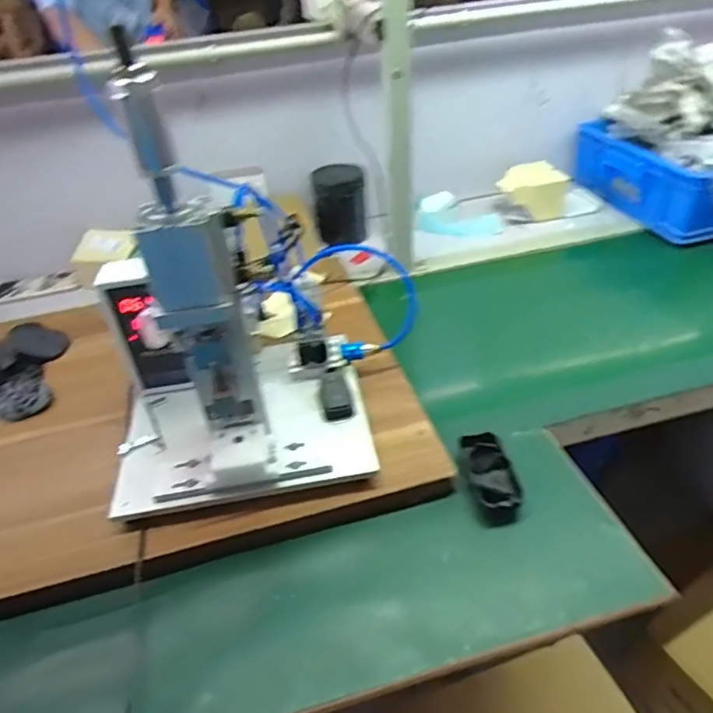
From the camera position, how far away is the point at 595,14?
4.037ft

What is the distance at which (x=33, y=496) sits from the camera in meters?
0.687

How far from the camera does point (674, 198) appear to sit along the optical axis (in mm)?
1121

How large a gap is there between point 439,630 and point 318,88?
3.366 feet

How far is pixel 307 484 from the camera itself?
0.644 metres

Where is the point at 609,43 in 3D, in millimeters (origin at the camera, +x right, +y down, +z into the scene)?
(558, -691, 1256)

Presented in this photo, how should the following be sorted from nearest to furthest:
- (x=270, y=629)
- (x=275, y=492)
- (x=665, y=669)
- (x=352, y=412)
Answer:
(x=270, y=629) < (x=275, y=492) < (x=352, y=412) < (x=665, y=669)

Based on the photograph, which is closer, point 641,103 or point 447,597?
point 447,597

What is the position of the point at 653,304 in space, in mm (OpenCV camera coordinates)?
(577, -101, 1104)

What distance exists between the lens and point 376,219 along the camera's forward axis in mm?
1249

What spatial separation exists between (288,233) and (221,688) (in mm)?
567

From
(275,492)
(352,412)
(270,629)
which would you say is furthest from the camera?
(352,412)

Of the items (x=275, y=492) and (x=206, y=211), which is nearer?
(x=206, y=211)

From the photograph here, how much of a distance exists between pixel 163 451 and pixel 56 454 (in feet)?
0.536

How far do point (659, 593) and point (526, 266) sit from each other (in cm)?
67.8

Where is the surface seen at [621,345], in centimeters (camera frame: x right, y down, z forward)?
(50.6, -2.2, 108.5)

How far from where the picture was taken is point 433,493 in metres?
0.667

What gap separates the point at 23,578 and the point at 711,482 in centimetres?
132.4

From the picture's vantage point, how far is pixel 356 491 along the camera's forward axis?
653 millimetres

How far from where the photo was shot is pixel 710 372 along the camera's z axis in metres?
0.806

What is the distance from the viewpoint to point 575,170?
1.386 metres

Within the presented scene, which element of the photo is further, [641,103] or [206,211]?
[641,103]

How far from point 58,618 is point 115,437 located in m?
0.229
